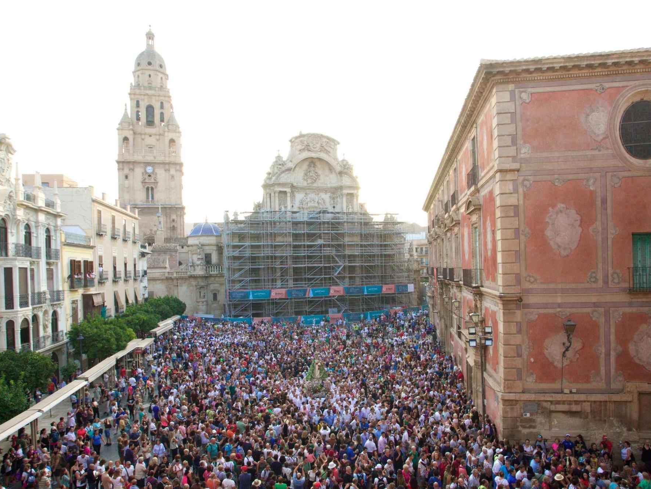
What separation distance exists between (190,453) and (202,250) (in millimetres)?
41414

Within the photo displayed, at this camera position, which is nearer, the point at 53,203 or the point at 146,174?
the point at 53,203

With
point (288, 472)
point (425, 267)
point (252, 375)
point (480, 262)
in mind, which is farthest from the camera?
point (425, 267)

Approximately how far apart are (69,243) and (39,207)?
410 centimetres

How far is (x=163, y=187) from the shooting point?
69226 mm

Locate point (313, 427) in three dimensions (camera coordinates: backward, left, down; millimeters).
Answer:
(-14722, 341, 5257)

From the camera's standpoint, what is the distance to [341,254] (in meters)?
47.8

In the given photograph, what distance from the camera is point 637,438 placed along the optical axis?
13.0 m

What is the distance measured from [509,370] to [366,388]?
6.73 metres

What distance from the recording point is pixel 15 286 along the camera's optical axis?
2127 centimetres

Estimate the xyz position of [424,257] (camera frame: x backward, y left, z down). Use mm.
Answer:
(-78827, -15139, 1974)

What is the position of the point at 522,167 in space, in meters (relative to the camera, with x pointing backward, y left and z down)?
(-13.39, -5.11, -1.99)

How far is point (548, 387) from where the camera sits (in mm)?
13337

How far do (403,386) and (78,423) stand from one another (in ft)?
36.1

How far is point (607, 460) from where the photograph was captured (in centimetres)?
1166

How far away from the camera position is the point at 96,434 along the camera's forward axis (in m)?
14.2

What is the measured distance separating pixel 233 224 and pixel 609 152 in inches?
1447

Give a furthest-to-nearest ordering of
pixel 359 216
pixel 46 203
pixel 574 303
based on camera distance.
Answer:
pixel 359 216
pixel 46 203
pixel 574 303

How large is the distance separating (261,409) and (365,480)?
606 centimetres

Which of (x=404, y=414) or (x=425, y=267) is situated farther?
(x=425, y=267)

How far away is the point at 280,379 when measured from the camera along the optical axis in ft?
68.2

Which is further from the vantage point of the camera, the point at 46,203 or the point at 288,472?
the point at 46,203

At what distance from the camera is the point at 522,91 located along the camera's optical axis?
13492mm
